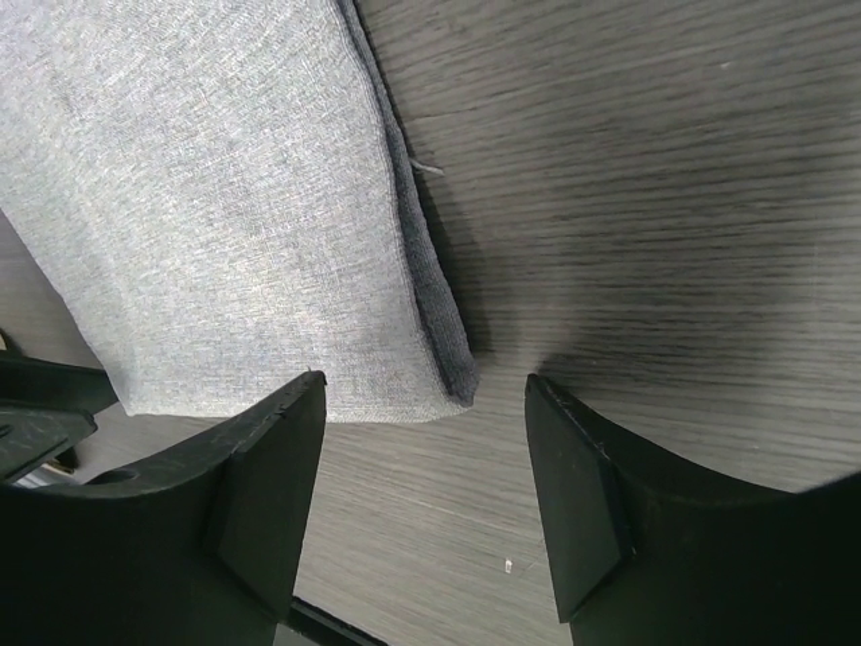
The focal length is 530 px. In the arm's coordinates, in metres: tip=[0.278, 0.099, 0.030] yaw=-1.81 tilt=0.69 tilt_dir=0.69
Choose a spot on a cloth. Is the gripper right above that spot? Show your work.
Cloth: pixel (207, 187)
Going straight down, the gripper lands at: (429, 380)
Gap right in the image: about -0.102 m
Gap up in the image: about 0.040 m
Image right, in the arm's axes = (cos(yaw), sin(yaw)) = (cos(-1.81), sin(-1.81)) = (-0.237, -0.972)
Image up, in the arm's axes = (-sin(yaw), cos(yaw)) = (0.972, -0.237)
Move = gap right * image right + gap up * image up = -0.102 * (-0.237, -0.972) + 0.040 * (0.972, -0.237) = (0.063, 0.090) m
Target = tip + move = (0.278, 0.099) + (0.063, 0.090) = (0.341, 0.189) m
Length of the move = sqrt(0.063^2 + 0.090^2) = 0.110 m
Lined up (within 0.02 m)? 0.110 >= 0.02, so no
